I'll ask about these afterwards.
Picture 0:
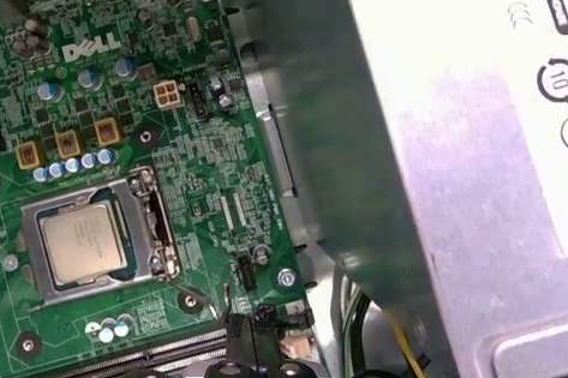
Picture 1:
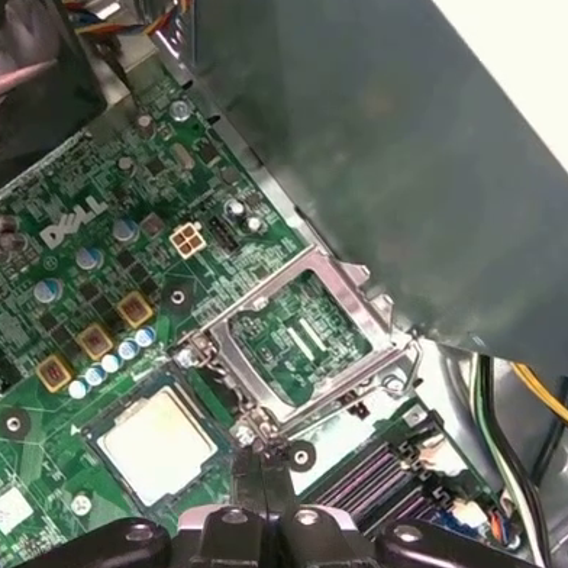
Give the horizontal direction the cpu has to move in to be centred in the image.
right
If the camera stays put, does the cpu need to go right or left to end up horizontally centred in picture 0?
right
